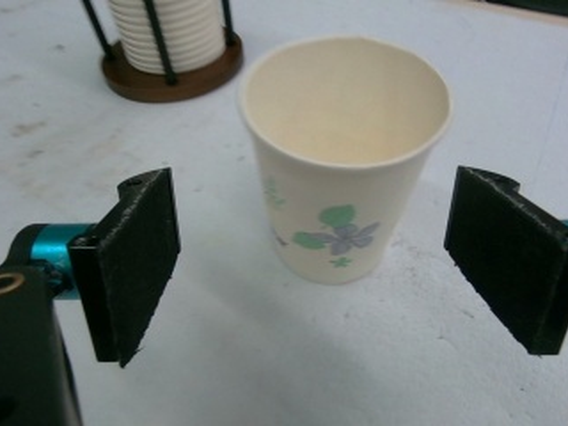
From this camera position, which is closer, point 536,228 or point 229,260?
point 536,228

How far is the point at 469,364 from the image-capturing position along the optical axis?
14.4 centimetres

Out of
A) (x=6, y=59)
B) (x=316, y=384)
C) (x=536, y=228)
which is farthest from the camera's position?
(x=6, y=59)

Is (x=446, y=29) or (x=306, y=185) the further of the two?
(x=446, y=29)

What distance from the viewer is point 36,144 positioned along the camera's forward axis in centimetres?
23.8

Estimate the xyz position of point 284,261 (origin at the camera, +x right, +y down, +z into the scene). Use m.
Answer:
(0.000, 0.022, 0.172)

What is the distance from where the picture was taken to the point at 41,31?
34.8cm

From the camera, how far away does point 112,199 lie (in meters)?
0.205

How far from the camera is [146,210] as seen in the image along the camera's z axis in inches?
3.38

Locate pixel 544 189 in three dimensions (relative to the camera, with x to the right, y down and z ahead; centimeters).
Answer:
(13.6, -1.3, 20.1)

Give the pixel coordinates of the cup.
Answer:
(345, 151)

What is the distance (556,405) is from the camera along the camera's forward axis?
0.441 ft

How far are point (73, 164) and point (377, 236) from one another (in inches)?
7.13

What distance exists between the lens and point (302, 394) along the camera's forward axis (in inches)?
5.48

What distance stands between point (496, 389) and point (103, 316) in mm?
136

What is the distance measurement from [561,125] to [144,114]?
264mm

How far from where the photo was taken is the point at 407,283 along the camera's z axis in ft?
0.549

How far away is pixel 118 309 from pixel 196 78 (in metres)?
0.223
